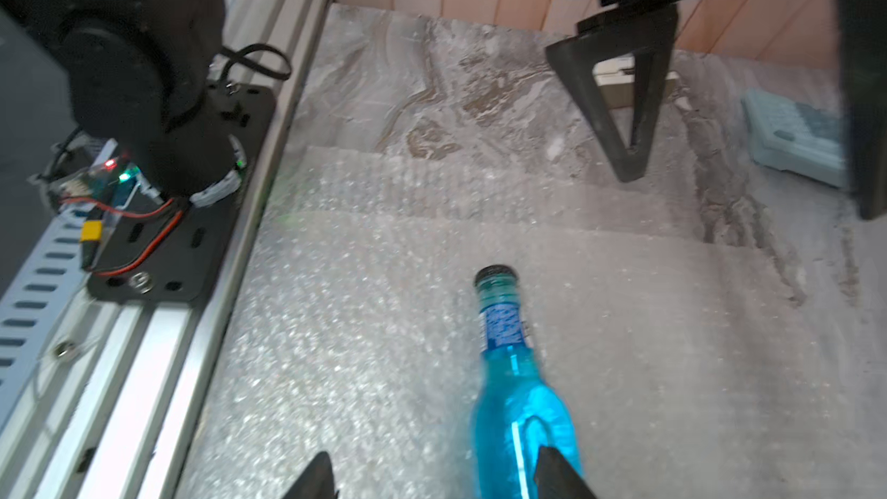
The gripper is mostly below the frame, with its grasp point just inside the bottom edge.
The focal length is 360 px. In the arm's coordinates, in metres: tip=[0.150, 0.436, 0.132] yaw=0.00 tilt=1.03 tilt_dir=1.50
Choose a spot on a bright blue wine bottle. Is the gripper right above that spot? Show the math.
Bright blue wine bottle: at (520, 418)
Going straight down, the gripper lands at: (418, 489)
Gap right in the image ≈ 0.046 m
Gap up in the image ≈ 0.026 m
Image right, in the arm's axes = (cos(yaw), sin(yaw)) = (cos(0.00), sin(0.00)) = (1.000, 0.000)
Image up, in the arm's axes = (-sin(yaw), cos(yaw)) = (0.000, 1.000)
Move = gap right · image right + gap up · image up = 0.046 · (1.000, 0.000) + 0.026 · (0.000, 1.000) = (0.046, 0.026) m
Target = tip + move = (0.150, 0.436) + (0.046, 0.026) = (0.196, 0.462) m
Distance to move = √(0.046² + 0.026²) = 0.053 m
Lined up (within 0.02 m)? 0.053 ≥ 0.02, so no
